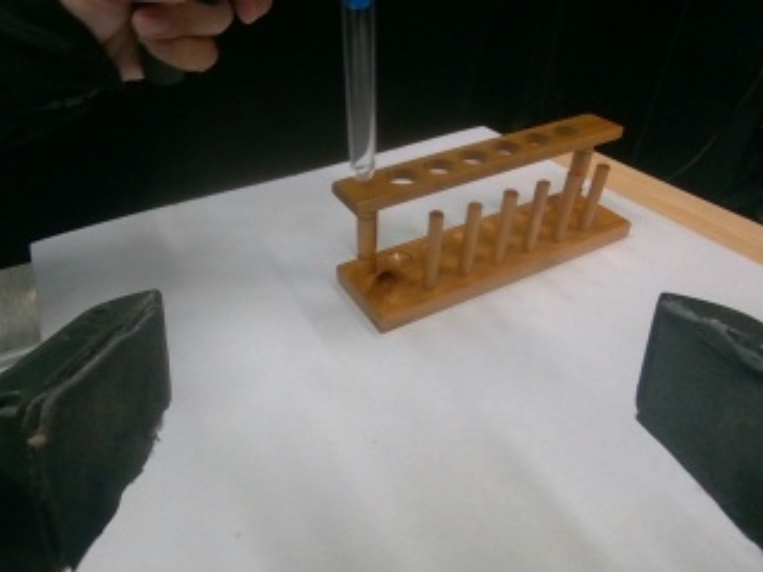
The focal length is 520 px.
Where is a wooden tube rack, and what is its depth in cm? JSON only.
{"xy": [425, 275], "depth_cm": 35.9}
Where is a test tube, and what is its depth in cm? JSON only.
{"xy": [358, 103], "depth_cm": 25.7}
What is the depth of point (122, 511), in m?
0.258
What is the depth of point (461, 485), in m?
0.263
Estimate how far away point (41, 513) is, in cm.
6.0
